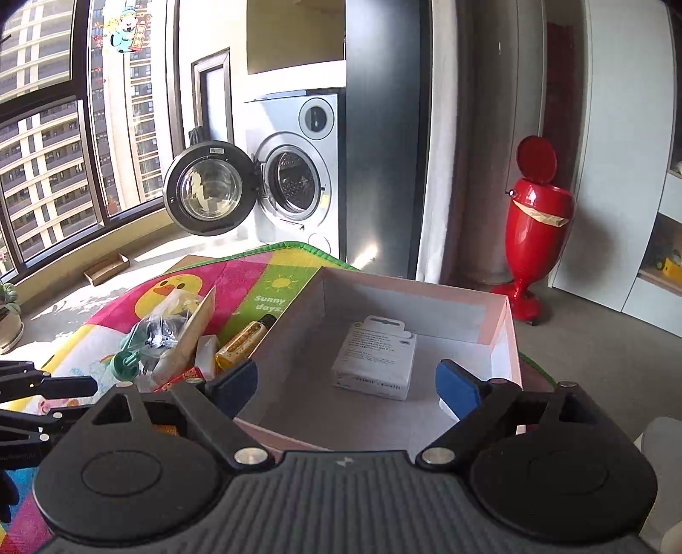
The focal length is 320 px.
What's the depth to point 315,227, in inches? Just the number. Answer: 58.2
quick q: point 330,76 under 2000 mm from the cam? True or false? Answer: True.
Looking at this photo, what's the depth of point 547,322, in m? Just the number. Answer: 1.172
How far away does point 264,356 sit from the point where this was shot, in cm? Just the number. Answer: 23.8
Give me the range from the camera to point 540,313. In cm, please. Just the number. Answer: 117.6
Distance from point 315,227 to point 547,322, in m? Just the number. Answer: 1.145
